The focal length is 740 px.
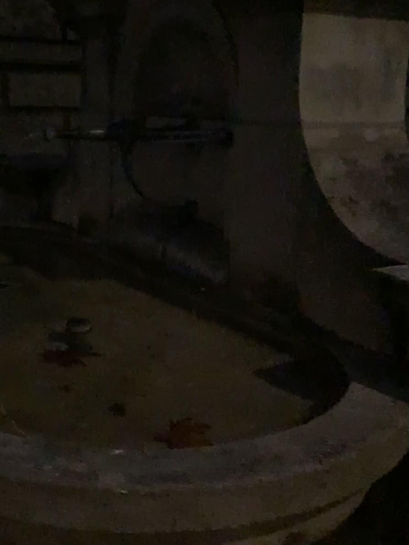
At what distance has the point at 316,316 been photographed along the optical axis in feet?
6.84

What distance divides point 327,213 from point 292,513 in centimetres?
88

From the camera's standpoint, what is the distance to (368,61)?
2.19 metres

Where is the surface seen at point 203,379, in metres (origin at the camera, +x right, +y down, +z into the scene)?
(-0.01, 0.40, 2.73)

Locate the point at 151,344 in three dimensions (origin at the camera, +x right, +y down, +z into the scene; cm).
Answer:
(-22, 30, 310)

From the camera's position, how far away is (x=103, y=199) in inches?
131

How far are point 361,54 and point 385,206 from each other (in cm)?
45

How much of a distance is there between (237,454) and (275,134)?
3.52 feet

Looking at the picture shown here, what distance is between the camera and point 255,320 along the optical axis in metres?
2.34

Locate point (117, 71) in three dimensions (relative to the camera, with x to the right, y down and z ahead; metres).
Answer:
(-0.36, -0.83, 3.05)

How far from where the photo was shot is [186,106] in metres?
2.74

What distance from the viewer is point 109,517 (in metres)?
1.26

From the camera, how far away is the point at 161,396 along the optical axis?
9.99ft

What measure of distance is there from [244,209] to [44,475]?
1.27 metres

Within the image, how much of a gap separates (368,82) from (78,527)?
1531 mm

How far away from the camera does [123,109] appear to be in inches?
121

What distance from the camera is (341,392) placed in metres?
1.99
